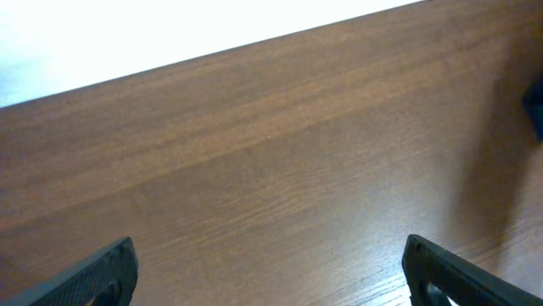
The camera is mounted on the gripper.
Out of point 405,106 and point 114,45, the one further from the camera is point 405,106.
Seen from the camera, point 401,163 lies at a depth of 16.1 inches.
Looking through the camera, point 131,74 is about 14.9 inches away.
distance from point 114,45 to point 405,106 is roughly 17.0 inches
